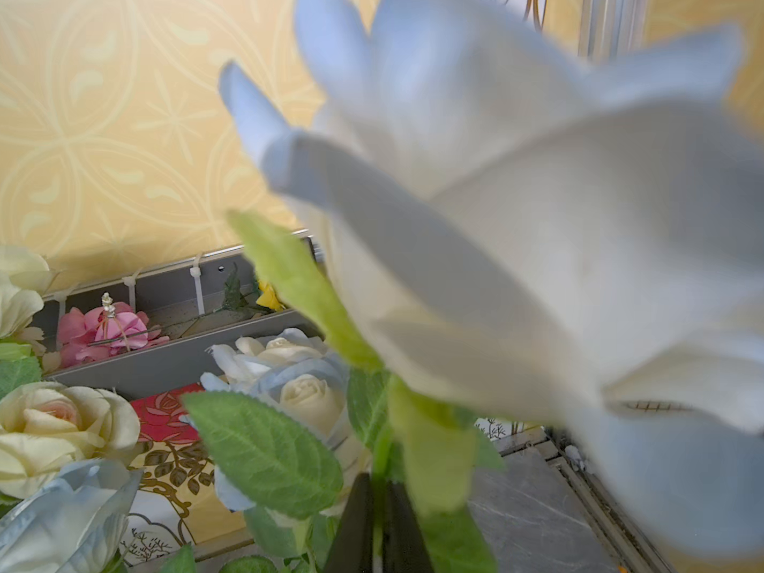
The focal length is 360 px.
What's the planar correction from the current tool axis to the pale blue-white rose at (29, 561)?
(1) 15.5 centimeters right; 8.8 centimeters up
(2) 15.5 centimeters left; 8.8 centimeters down
(3) 15.5 centimeters left; 8.8 centimeters up
(4) 15.5 centimeters right; 8.8 centimeters down
2
gripper pushed 1.3 centimeters where it points... still short of the pale blue-white rose at (29, 561)?
(1) Yes
(2) No
1
